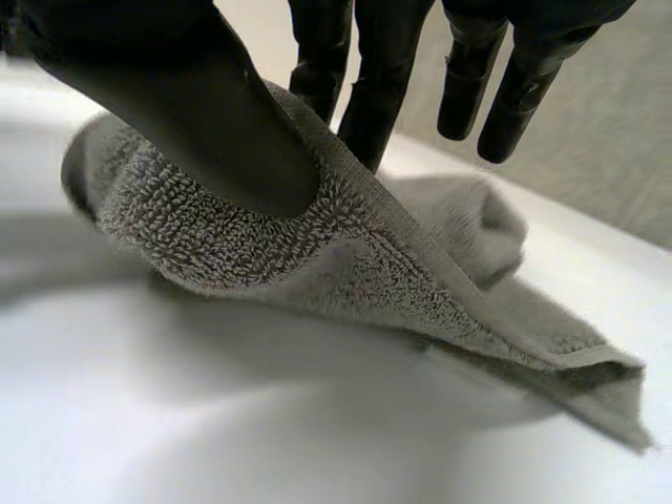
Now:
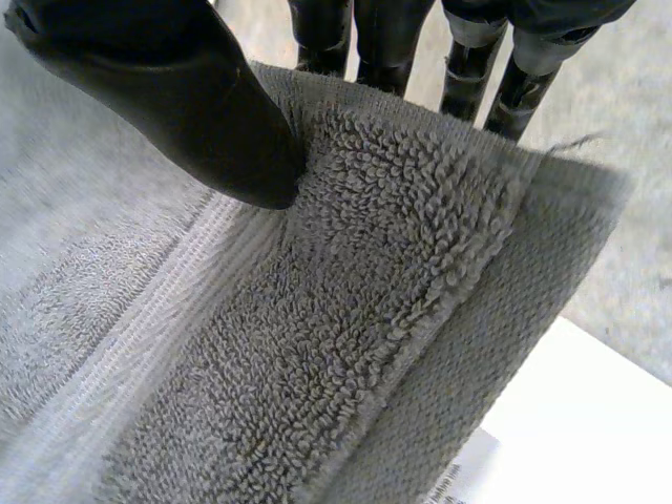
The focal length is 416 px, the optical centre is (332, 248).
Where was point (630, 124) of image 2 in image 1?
out of view
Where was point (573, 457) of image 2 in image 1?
out of view
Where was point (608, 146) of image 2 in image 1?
out of view
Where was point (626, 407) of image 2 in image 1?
out of view
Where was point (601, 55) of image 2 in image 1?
out of view
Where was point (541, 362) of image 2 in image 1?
out of view
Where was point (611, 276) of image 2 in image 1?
out of view
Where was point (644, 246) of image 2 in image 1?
out of view
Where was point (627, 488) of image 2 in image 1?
out of view
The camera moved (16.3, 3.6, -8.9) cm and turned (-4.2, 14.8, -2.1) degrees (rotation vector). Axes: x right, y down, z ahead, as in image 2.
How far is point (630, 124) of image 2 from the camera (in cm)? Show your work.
Match in image 1: out of view, so can't triangulate
Estimated depth ≈ 49.2 cm
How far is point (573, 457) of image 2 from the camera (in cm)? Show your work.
Match in image 1: out of view, so can't triangulate
Estimated depth ≈ 36.9 cm
